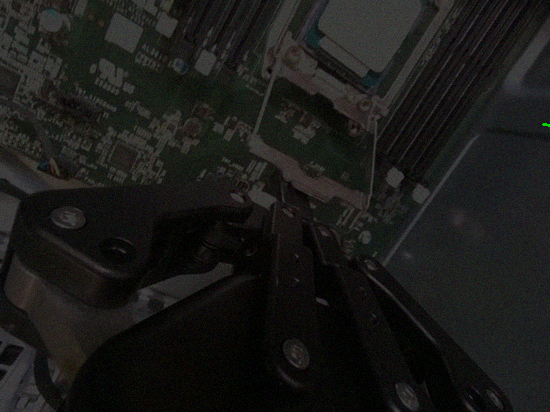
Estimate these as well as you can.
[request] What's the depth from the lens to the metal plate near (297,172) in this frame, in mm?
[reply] 172
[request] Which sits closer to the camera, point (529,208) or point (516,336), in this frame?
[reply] point (516,336)
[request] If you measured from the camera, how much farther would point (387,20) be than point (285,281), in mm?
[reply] 83
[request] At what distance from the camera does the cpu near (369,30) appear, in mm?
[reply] 165
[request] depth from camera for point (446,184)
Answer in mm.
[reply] 201
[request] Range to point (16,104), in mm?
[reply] 155
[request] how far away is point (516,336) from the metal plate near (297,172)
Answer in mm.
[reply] 114
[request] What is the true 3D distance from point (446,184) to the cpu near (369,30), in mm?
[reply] 99
